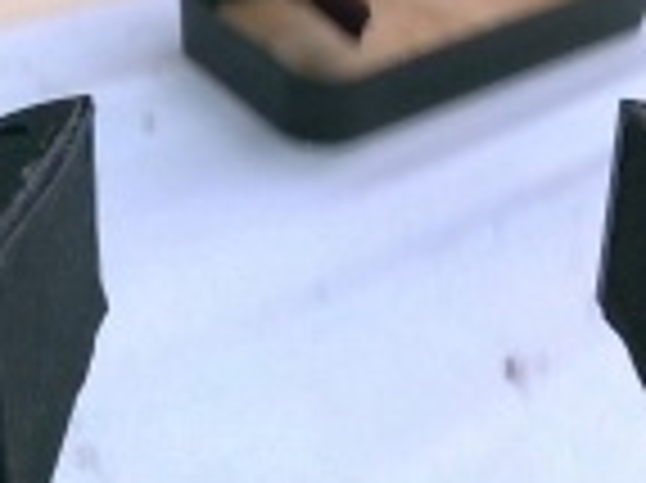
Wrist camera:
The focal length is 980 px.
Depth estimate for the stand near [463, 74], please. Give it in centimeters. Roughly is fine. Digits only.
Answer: 36
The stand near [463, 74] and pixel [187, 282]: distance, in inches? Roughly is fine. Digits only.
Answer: 6
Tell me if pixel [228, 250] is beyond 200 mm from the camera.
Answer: yes
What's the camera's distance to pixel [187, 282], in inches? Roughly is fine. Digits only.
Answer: 11
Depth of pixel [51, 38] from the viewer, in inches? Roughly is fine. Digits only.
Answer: 15
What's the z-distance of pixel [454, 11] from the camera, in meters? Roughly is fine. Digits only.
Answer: 0.41
